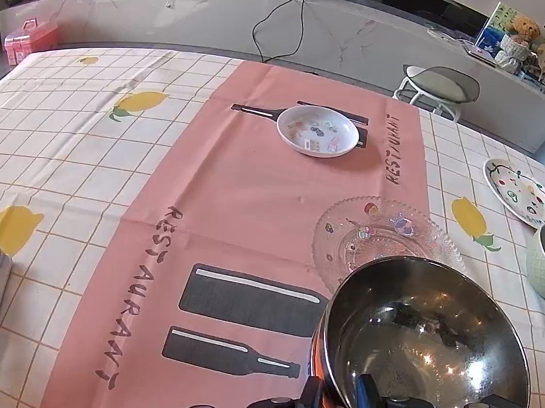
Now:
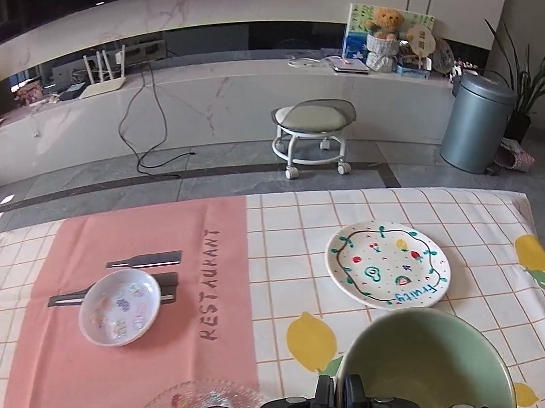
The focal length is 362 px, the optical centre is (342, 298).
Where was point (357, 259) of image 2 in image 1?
[502, 182]
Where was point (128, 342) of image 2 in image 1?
[322, 157]
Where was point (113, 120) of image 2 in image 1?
[251, 18]
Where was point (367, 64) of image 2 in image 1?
[496, 59]
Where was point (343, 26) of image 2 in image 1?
[484, 18]
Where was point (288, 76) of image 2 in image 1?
[427, 41]
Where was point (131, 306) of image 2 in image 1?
[326, 135]
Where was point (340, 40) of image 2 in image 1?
[476, 30]
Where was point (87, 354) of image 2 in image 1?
[275, 152]
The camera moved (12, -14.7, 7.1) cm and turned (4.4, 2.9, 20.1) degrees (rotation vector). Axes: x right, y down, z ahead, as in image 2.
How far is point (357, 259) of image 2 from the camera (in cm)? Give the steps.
Same point in image 1: (502, 182)
Lens distortion: too large to triangulate
Depth by eye ≈ 40.6 cm
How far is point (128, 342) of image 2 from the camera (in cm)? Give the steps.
Same point in image 1: (322, 157)
Lens distortion: too large to triangulate
Depth by eye ≈ 30.1 cm
